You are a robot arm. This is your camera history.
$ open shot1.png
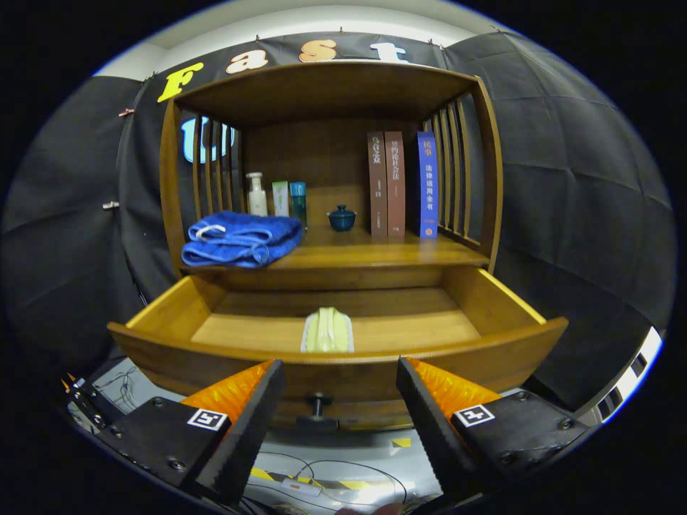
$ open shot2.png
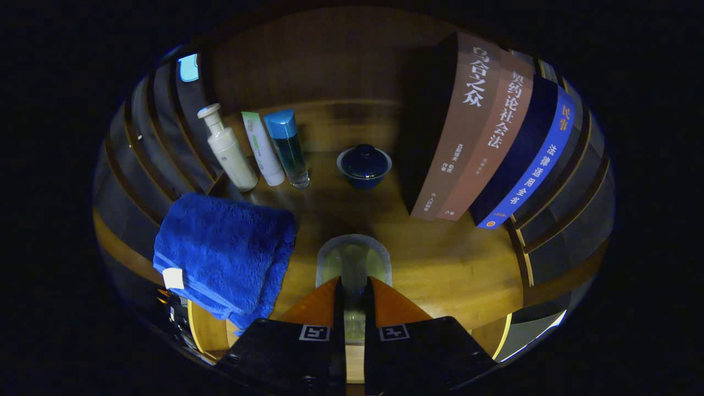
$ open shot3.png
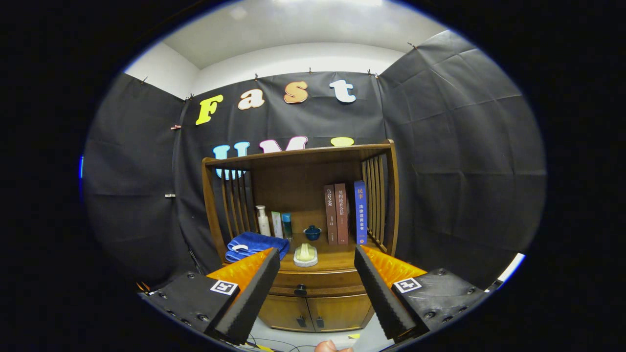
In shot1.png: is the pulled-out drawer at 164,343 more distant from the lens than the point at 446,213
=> no
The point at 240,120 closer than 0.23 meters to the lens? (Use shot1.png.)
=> no
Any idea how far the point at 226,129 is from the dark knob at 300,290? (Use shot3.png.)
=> roughly 1.319 meters
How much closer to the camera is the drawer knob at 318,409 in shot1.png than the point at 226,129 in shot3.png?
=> 0.922 meters
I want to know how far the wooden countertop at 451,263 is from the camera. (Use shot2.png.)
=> roughly 0.192 meters
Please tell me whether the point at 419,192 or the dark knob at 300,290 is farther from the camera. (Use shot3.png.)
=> the point at 419,192
